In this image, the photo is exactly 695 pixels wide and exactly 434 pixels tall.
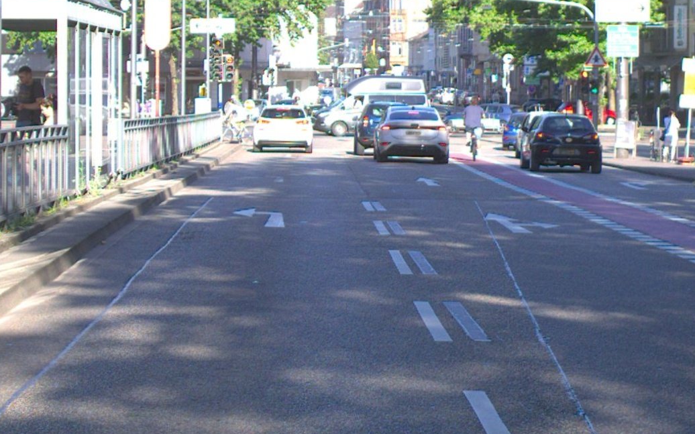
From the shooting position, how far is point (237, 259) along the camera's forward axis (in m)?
21.7

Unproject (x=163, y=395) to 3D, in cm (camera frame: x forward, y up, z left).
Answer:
(1198, -92, 96)

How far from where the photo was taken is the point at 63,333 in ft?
49.4

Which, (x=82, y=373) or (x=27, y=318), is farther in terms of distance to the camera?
(x=27, y=318)

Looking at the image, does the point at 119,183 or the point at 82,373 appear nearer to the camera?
the point at 82,373

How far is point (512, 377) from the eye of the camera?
1297 cm

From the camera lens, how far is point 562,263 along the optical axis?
72.2 feet

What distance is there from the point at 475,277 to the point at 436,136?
39518 millimetres

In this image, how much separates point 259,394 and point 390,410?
84 centimetres

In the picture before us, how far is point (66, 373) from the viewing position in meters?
13.0

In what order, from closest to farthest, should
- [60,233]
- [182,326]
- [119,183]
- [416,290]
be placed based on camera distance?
[182,326], [416,290], [60,233], [119,183]

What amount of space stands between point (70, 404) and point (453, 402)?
197 cm

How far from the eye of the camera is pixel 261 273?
66.1 ft

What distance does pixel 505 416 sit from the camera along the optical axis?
11368 millimetres

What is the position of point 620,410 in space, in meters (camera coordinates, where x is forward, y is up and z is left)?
(11.65, -0.97, -1.38)

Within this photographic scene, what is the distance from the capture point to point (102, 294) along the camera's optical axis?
1797 centimetres

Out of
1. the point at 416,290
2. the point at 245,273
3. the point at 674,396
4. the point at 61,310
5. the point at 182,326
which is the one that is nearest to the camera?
the point at 674,396

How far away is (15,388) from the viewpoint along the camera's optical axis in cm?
1223

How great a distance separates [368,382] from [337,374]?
0.41 metres

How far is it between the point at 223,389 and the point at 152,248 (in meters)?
10.7

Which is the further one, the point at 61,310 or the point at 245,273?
the point at 245,273

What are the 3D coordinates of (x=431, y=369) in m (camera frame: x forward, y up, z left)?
(13.31, -0.88, -0.49)

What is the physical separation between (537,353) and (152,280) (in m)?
5.80
